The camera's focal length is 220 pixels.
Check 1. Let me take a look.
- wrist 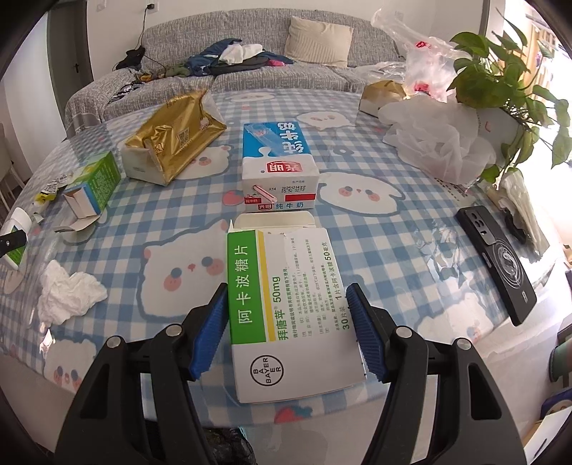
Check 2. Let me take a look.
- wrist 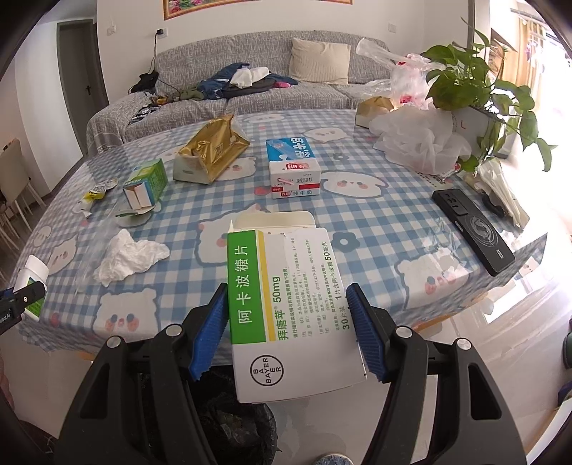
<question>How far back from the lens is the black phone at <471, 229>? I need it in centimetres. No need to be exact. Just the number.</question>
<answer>23</answer>
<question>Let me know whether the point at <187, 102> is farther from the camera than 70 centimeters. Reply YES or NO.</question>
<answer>YES</answer>
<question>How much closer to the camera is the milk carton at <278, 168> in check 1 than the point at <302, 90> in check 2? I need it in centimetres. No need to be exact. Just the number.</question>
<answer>88</answer>
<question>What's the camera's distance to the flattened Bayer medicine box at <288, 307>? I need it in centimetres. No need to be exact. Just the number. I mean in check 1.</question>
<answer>10</answer>
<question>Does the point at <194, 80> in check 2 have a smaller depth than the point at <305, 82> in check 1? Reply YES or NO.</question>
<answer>NO</answer>
